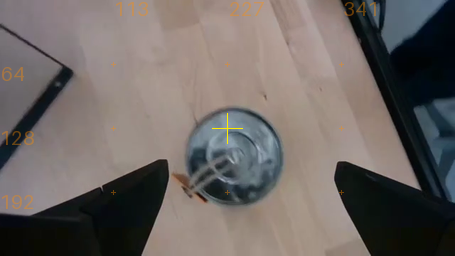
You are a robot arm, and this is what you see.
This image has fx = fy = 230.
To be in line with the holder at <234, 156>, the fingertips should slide 6 millimetres to the left.
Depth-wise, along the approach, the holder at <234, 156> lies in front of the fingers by 60 millimetres.
